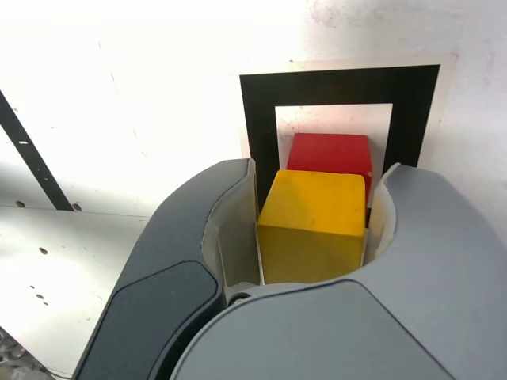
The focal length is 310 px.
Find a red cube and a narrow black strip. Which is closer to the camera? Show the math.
Red cube: at (315, 152), depth ≈ 16.1 cm
Narrow black strip: at (37, 169), depth ≈ 25.1 cm
Compare the depths: 16.1 < 25.1
Answer: red cube
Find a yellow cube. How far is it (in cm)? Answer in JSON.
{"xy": [310, 225], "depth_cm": 11.5}
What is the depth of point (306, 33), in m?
0.15
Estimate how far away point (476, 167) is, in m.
0.17
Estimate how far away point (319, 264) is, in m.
0.12
